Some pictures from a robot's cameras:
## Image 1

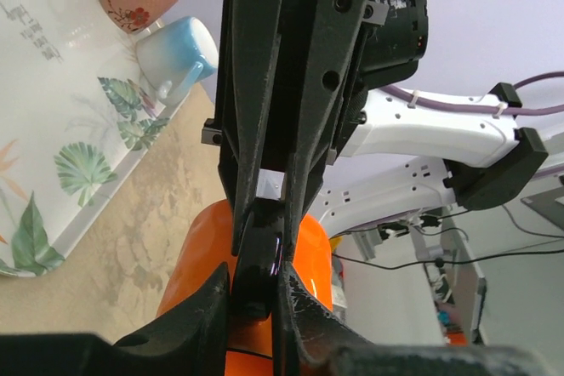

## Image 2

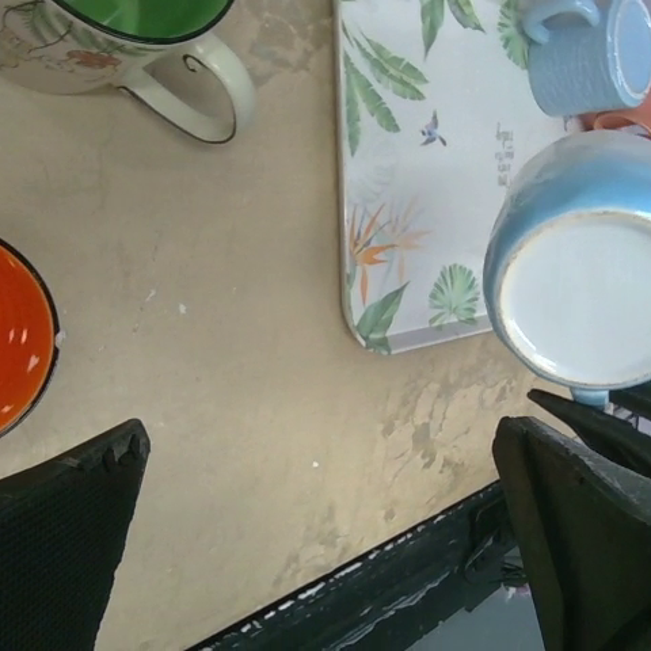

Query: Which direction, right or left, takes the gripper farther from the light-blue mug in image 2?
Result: left
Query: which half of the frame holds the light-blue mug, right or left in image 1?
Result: left
